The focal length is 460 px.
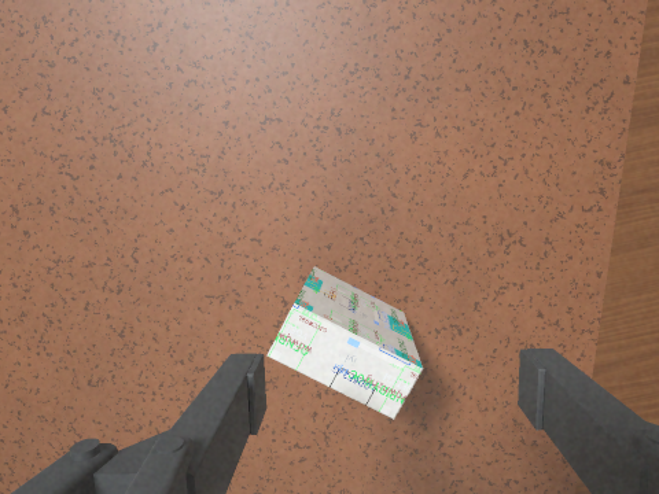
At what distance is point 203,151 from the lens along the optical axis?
29.9 centimetres

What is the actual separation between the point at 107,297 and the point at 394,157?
0.698ft

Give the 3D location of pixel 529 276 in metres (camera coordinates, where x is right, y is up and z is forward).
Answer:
(0.132, -0.020, 0.296)

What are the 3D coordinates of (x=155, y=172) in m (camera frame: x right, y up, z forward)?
(-0.112, 0.048, 0.303)

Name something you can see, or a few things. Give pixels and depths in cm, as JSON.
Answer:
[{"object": "box", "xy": [349, 343], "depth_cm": 21.1}]

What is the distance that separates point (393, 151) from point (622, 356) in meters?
0.208

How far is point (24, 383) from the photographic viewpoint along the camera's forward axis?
1.080ft

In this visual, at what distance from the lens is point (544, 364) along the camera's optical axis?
11.7 cm

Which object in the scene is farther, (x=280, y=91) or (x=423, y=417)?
(x=423, y=417)

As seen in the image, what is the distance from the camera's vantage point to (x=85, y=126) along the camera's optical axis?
30.2 cm

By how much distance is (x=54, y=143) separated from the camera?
0.305 m

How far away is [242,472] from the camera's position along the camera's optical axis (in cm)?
32.8

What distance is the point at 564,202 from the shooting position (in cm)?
28.8

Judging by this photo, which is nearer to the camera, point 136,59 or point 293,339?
point 293,339

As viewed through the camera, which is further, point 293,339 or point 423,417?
point 423,417

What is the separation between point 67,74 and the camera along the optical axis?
0.977 ft

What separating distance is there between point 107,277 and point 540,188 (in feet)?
0.953

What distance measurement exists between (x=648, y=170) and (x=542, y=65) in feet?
0.318
